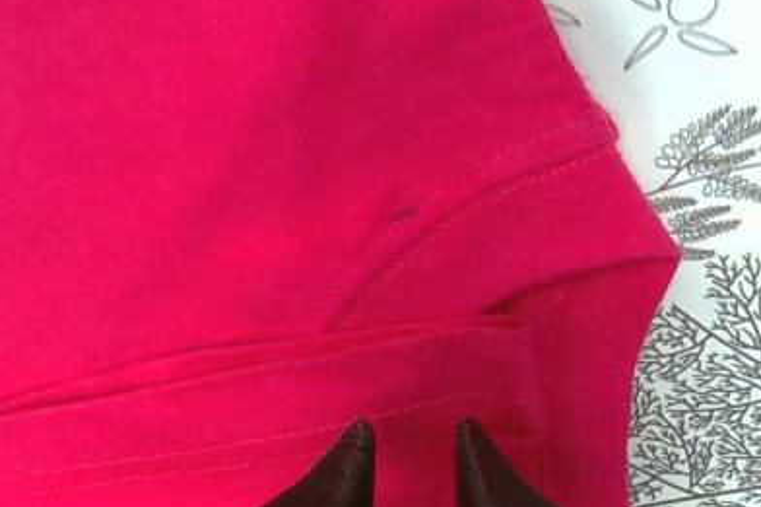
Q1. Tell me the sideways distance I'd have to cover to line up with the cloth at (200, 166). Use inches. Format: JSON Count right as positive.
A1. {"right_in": -1.7}

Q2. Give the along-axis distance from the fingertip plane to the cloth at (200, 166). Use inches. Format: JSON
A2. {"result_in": 1.6}

